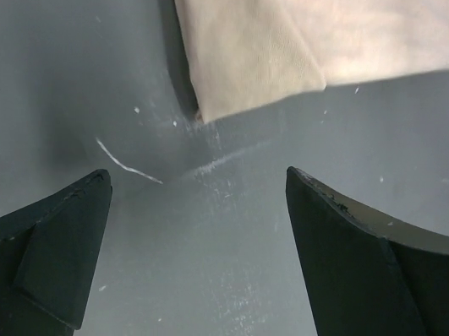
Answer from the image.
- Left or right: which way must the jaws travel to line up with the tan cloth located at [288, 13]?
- right
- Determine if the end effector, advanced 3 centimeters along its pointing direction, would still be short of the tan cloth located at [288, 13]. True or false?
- true
